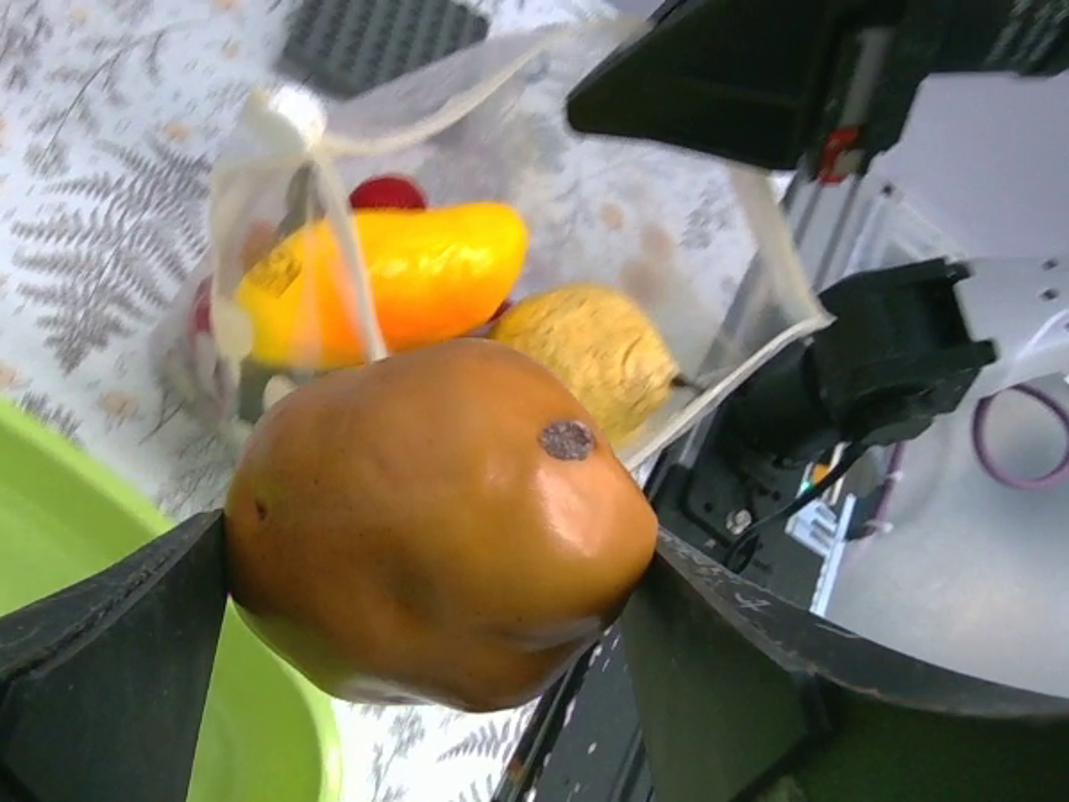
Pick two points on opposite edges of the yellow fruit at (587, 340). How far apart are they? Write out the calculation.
Actual span: about 6.5 cm
Endpoints: (534, 296), (663, 404)
Apparent span = sqrt((663 - 534)^2 + (404 - 296)^2) = 168 px
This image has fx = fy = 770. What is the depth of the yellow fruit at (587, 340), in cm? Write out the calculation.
Distance from the camera = focal length * actual span / apparent span = 770 * 6.5 / 168 = 29.8 cm
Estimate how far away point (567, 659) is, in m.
0.123
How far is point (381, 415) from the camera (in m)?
0.120
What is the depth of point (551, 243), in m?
0.524
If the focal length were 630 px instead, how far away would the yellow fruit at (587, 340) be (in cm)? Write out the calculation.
Distance from the camera = focal length * actual span / apparent span = 630 * 6.5 / 168 = 24.4 cm
